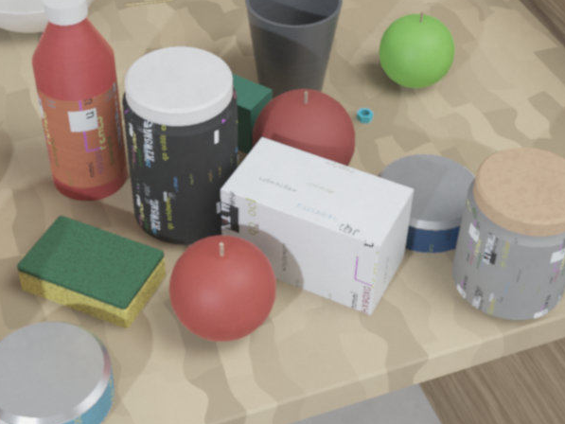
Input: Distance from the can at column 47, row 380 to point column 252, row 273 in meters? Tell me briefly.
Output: About 0.150 metres.
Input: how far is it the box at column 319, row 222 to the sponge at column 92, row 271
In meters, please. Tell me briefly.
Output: About 0.168 metres apart.
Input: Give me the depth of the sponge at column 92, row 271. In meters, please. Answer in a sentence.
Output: The camera is 0.741 metres from the sponge at column 92, row 271.
